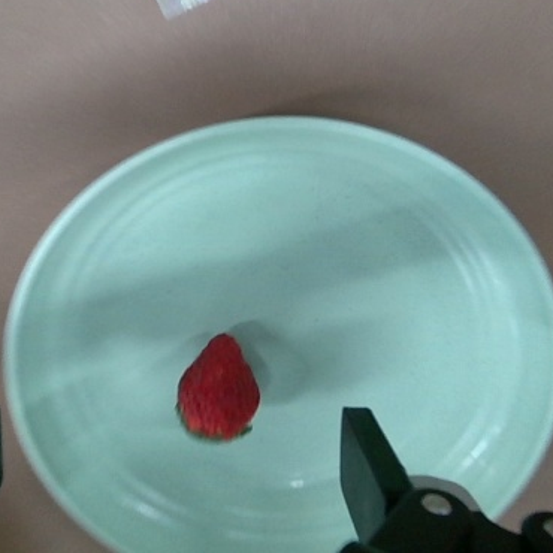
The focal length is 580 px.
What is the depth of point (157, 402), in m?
0.23
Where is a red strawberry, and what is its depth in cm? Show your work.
Position in the image: (220, 396)
Endpoints: (197, 357), (237, 437)
Size in pixels = √((237 − 197)² + (437 − 357)²) = 89 px
Physical size ≈ 3.1 cm
Distance from the camera = focal length × physical size ÷ size in pixels = 580 × 3.1 ÷ 89 = 20.2 cm
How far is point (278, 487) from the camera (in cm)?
23.9
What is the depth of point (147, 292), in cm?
21.7
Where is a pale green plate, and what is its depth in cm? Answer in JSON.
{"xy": [375, 283], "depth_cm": 21.1}
